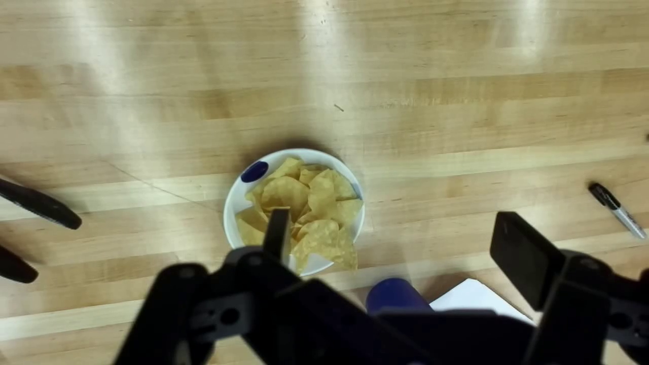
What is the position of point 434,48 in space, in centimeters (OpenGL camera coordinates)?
(10.2, 12.5, -34.6)

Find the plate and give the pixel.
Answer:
(231, 215)

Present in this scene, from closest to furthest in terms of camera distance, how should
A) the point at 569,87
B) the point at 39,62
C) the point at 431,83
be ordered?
the point at 39,62 → the point at 431,83 → the point at 569,87

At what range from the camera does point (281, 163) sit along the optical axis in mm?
347

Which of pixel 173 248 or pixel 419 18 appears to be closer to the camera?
pixel 419 18

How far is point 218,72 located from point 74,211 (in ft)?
0.590

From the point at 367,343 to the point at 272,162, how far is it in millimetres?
281

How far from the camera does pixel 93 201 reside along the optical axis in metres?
0.333

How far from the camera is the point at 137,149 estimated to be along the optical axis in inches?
12.81

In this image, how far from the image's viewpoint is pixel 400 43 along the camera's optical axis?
338 mm

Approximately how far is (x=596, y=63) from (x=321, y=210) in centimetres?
32.4

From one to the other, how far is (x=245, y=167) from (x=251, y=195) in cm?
2.9

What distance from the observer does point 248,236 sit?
1.132 ft

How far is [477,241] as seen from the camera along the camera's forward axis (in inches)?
17.47

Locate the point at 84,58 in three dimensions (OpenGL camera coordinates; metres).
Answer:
(-0.190, 0.099, -0.294)

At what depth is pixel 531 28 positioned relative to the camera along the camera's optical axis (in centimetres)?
35.7

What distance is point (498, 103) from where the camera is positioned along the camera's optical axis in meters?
0.380

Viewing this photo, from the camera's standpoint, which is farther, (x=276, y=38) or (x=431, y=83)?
(x=431, y=83)
